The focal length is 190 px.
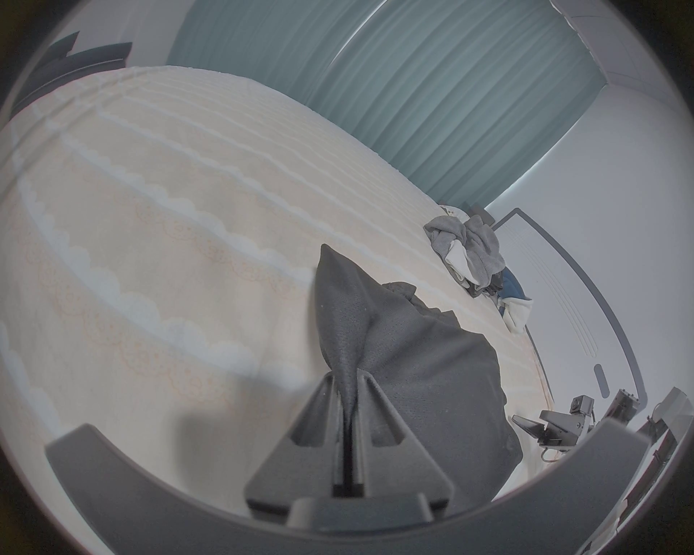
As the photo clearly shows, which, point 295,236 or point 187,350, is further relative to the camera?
point 295,236

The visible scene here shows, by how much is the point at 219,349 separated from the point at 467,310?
0.396m

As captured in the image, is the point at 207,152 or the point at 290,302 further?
the point at 207,152

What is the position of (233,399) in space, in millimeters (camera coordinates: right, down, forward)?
(-54, 59, 73)

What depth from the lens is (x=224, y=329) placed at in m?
0.090

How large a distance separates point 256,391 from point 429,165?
66.34 inches

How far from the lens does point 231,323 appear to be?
0.094 meters

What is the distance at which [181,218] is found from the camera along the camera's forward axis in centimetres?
10.4

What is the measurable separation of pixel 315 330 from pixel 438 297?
0.714 feet

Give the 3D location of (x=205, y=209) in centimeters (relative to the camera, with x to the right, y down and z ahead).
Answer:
(-10.9, -5.3, 12.1)

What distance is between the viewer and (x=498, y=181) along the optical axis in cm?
123.5

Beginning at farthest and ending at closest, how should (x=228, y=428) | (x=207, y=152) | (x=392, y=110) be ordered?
(x=392, y=110) → (x=207, y=152) → (x=228, y=428)

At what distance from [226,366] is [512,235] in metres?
1.562

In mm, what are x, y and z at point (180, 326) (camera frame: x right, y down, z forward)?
(-85, 25, 76)

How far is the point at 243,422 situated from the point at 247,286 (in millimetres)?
78

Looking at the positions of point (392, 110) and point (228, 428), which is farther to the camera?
point (392, 110)

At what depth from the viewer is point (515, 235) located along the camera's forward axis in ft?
3.244

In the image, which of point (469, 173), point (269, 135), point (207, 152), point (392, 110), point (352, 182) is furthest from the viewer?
point (469, 173)

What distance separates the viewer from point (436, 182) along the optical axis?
1375 millimetres

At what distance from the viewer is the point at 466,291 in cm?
39.6

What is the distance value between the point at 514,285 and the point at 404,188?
1.803ft

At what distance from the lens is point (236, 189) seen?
0.153m

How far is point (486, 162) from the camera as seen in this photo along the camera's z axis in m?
1.147
